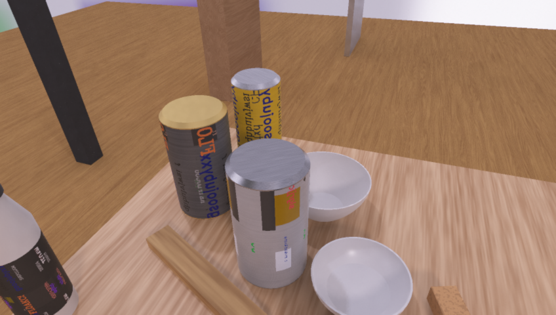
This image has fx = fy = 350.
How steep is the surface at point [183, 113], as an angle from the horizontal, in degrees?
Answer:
0 degrees
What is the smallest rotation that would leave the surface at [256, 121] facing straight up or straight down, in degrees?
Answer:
90 degrees
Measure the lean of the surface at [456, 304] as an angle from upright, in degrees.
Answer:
90 degrees
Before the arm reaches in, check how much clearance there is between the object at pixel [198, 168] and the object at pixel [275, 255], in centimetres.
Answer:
4.9 centimeters
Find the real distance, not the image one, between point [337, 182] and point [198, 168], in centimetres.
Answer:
16.5 centimeters
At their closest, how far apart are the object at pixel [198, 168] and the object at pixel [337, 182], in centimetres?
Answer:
4.9 centimeters
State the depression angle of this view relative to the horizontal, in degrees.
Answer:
35 degrees
